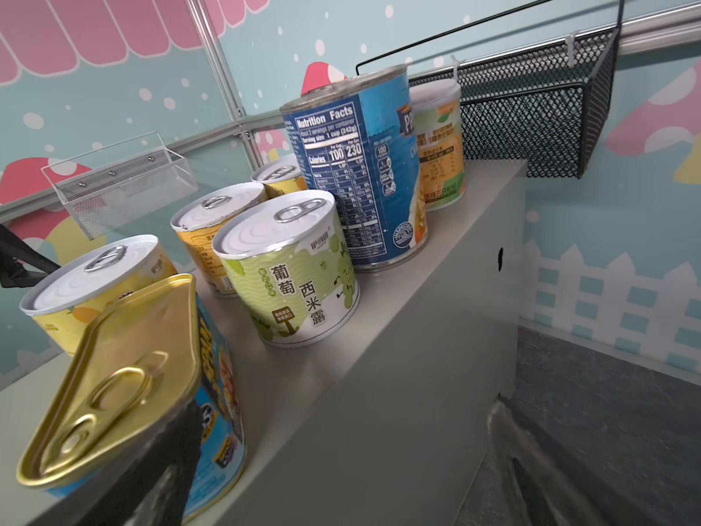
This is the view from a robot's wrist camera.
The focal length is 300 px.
Question: In the left-right direction, how far is the gold tin near x=151, y=360 from the fingers (millimetres)? A rough figure will do. Spell it out.
Answer: Seventy-five millimetres to the left.

Question: which way in the cam pic up or down so the jaws face the tall can near x=282, y=249
Answer: Up.

Question: Is the target, the yellow can near x=130, y=264, left or right of where the fingers are?
Answer: Left.

Question: What lateral correction lines the TCP up with the tall can near x=282, y=249 (millimetres)? A rough figure will do. Spell it out.
Answer: Twenty-eight millimetres to the left.

Question: How far ahead along the tool axis is the tall can near x=282, y=249 from the TCP (millimetres)? A rough figure will do. Spell it out.
Answer: Sixty-seven millimetres.

Question: What is the depth value of the yellow can near x=130, y=264 (millimetres)? A rough figure will do. Spell it out.
Answer: One hundred seventy-six millimetres.

